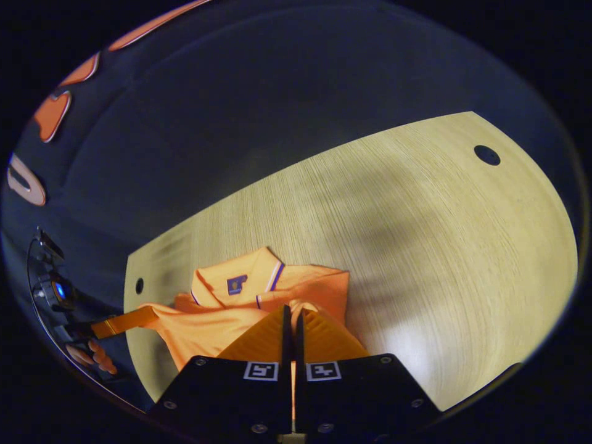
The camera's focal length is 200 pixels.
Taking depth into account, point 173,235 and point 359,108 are 485mm apart.
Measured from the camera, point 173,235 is 410mm away.
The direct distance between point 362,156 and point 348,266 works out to 202mm.
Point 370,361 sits 61mm from the camera.
